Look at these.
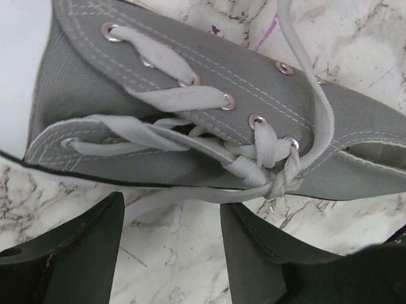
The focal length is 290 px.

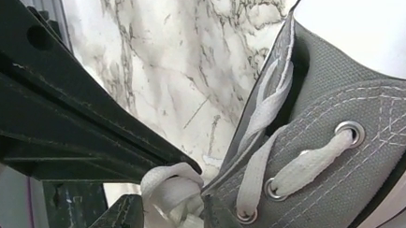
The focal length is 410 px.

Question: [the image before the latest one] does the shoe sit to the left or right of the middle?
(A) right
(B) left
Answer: B

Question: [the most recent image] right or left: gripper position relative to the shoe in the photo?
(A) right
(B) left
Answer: B

